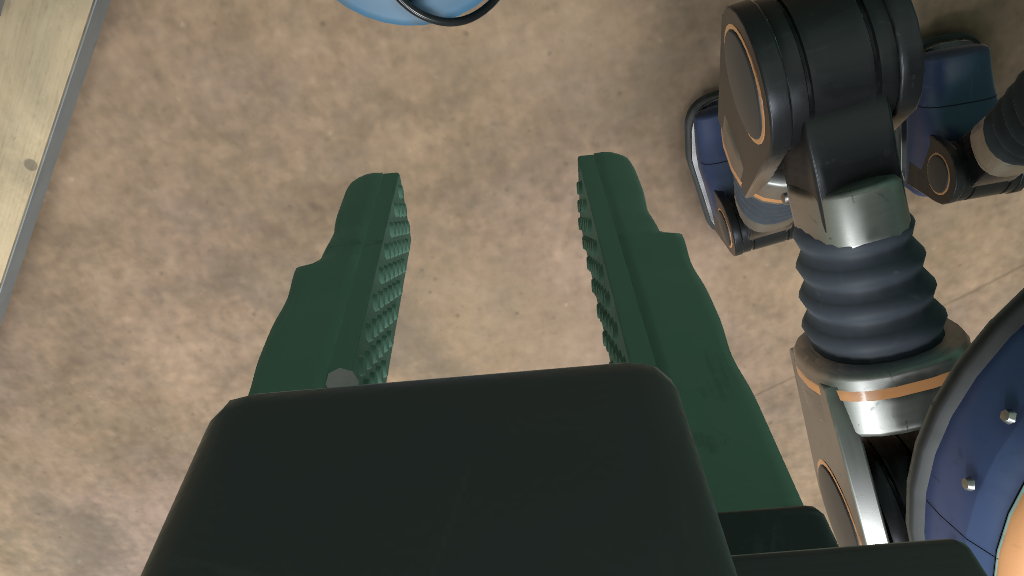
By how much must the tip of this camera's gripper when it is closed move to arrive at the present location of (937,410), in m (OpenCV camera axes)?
(0.215, 0.080, 0.213)

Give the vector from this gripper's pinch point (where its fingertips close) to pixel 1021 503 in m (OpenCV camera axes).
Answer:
(0.234, 0.117, 0.179)

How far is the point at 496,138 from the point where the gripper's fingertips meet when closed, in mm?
797

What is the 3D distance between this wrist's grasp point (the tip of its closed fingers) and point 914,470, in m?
0.34

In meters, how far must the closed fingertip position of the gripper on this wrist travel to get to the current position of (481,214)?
0.83

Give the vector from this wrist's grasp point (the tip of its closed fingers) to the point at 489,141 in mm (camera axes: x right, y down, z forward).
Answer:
(-23, -161, 781)

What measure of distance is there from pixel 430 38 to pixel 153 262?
47.4cm

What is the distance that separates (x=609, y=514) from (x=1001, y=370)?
38.6 centimetres

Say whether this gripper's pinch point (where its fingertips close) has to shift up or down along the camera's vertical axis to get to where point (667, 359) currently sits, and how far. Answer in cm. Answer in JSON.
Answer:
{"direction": "down", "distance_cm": 2.9}

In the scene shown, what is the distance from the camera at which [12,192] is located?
0.85m

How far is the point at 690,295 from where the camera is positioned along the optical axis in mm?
113

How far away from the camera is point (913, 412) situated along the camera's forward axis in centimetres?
54.4

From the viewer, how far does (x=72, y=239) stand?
992 millimetres

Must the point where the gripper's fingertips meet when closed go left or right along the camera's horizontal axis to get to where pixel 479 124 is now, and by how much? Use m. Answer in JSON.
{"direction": "left", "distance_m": 0.035}

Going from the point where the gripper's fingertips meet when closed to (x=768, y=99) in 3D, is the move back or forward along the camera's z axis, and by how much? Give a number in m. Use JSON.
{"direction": "forward", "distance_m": 0.339}

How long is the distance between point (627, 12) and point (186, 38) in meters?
0.50

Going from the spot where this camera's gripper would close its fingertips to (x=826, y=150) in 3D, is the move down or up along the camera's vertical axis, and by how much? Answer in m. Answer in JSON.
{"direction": "up", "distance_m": 0.074}

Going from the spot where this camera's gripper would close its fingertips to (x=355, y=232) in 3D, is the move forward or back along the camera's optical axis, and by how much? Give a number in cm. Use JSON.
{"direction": "back", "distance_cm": 2.8}

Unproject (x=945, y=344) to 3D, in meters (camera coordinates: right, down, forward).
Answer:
(0.308, 0.040, 0.547)

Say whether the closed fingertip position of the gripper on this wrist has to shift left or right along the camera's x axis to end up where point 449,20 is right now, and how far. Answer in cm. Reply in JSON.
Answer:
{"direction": "left", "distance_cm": 5.3}
